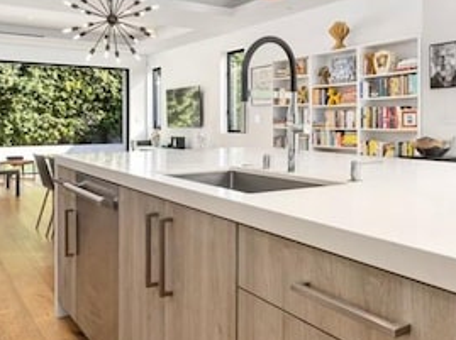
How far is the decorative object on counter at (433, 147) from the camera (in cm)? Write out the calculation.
Edge pixels: (414, 144), (450, 150)
True size ≈ 34.4 cm
Size in the image = √((450 - 414)² + (150 - 144)²) = 36 px
Focal length ≈ 490 px
Distance = focal length · true size / size in the image = 490 · 34.4 / 36 = 468.2 cm
